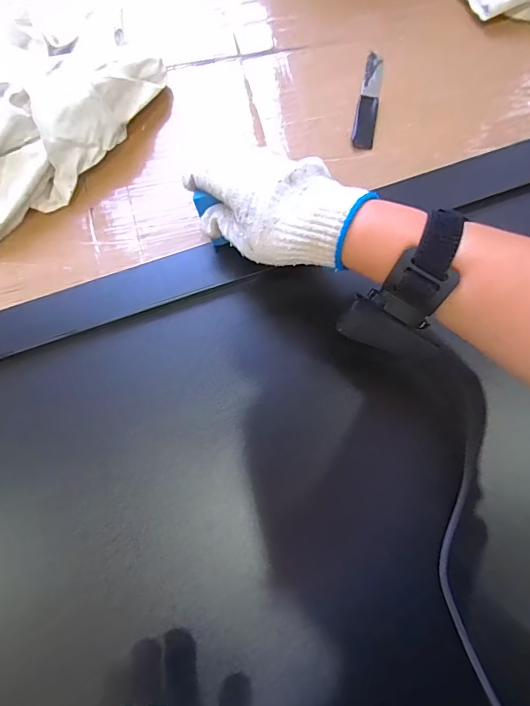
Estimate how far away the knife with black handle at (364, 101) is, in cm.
40.8
